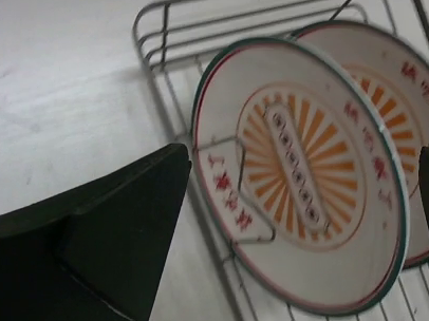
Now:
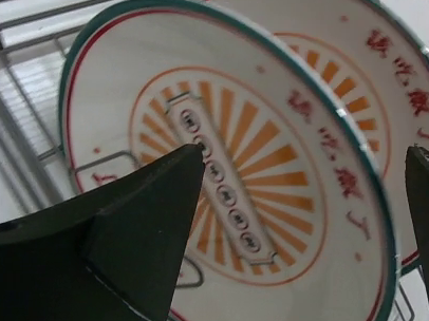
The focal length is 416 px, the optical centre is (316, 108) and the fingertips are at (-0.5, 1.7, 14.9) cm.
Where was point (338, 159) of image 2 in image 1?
[374, 151]
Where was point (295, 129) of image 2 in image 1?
[348, 129]
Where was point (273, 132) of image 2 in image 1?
[333, 131]
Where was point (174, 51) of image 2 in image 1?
[273, 72]
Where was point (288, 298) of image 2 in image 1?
[335, 259]
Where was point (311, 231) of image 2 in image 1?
[355, 206]
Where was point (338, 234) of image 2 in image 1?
[372, 208]
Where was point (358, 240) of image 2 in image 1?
[385, 211]
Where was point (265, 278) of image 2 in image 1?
[320, 243]
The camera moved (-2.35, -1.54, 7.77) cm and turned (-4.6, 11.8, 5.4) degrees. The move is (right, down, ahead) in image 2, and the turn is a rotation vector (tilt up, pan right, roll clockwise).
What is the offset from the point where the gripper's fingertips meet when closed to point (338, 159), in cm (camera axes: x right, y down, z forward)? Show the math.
In image 1: (374, 151)
Lens distortion: small
With the camera's turn undone = (374, 151) rotated by (4.6, -11.8, -5.4) degrees = (290, 116)
Shift in x = 290 - 338 = -48 px
Pixels from centre = 290 - 316 = -26 px
Depth = (focal length × move right - pixels from centre × move ahead) / shift = (416 × (-2.35) - (-26) × 7.77) / (-48) = (-977.6 - (-202.02)) / (-48) = -775.58 / (-48) = 16.2 cm
Right of the camera = (x - centre x) × depth / focal length = (338 - 316) × 16.2 / 416 = 0.9 cm
Down from the camera = (y - centre y) × depth / focal length = (159 - 108) × 16.2 / 416 = 2.0 cm
From the fingertips = (right, down, depth) - fingertips = (0.9, 2.0, 16.2) - (-0.5, 1.7, 14.9) = (1.4, 0.3, 1.3) cm
Between the fingers? maybe
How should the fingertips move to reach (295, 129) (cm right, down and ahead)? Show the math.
In image 1: (348, 129)
Lens distortion: small
With the camera's turn undone = (348, 129) rotated by (4.6, -11.8, -5.4) degrees = (262, 96)
Shift in x = 262 - 295 = -33 px
Pixels from centre = 262 - 316 = -54 px
Depth = (focal length × move right - pixels from centre × move ahead) / shift = (416 × (-2.35) - (-54) × 7.77) / (-33) = (-977.6 - (-419.58)) / (-33) = -558.02 / (-33) = 16.9 cm
Right of the camera = (x - centre x) × depth / focal length = (295 - 316) × 16.9 / 416 = -0.9 cm
Down from the camera = (y - centre y) × depth / focal length = (129 - 108) × 16.9 / 416 = 0.9 cm
From the fingertips = (right, down, depth) - fingertips = (-0.9, 0.9, 16.9) - (-0.5, 1.7, 14.9) = (-0.4, -0.8, 2.0) cm
Between the fingers? no
